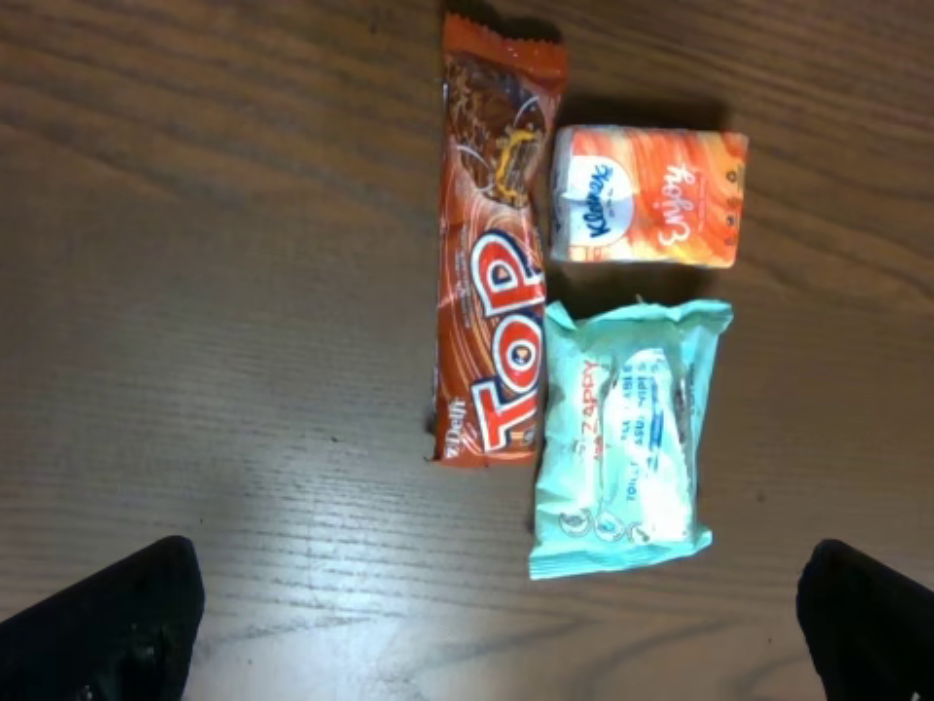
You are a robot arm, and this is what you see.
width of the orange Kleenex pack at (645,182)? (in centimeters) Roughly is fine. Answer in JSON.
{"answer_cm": 5}
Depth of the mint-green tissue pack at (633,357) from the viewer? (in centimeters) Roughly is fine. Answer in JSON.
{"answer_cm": 25}
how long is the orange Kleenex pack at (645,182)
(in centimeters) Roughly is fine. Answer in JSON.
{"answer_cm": 7}
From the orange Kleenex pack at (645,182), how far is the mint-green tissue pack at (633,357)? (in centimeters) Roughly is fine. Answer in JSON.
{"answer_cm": 7}
